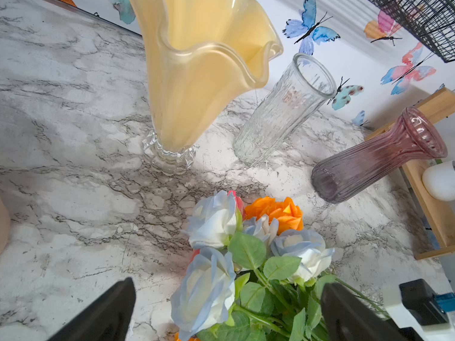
[request] Using pixel coordinates with the origin at the top-left corner, does the pale-blue-white rose at [203, 298] have a larger x value than the pale blue-white rose at [303, 244]?
[reply] no
[request] Suppose a calibration error shifted a marker from the pale-blue-white rose at [203, 298] to the purple vase. In which direction is the shift, left or right?
[reply] right
[request] To hold on to the purple vase with a single half-width crop, which side should I cut away, left or right?
[reply] left
[request] If the purple vase were moved to exactly where the pale-blue-white rose at [203, 298] is, would it look smaller in the photo?
[reply] no
[request] Were the pale blue-white rose at [303, 244] exchanged with an item placed at the very middle of the picture, in which direction, right or left, would the item be carried?
[reply] right
[request] Treating the picture as a map oriented with south at the top, which is further south: the pale-blue-white rose at [203, 298] or the pale blue-white rose at [303, 244]?
[reply] the pale blue-white rose
